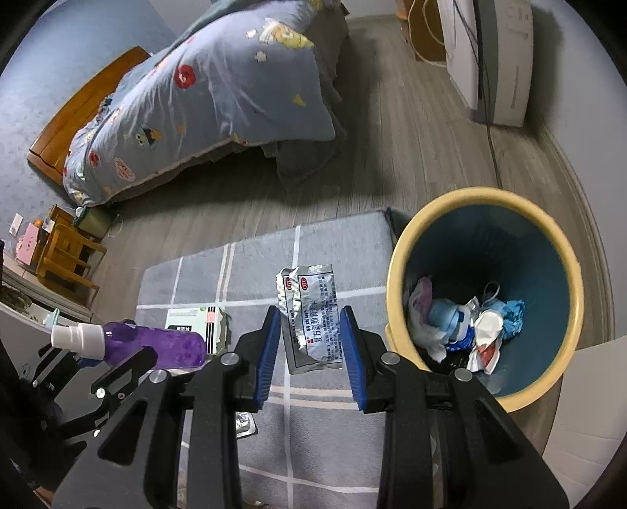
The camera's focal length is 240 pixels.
viewer distance to the silver printed sachet at (309, 313) - 12.1 cm
nearer of the surface at (289, 338) and the surface at (327, 251) - The surface at (289, 338)
depth order the surface at (312, 279) vs the surface at (275, 224) - farther - The surface at (275, 224)
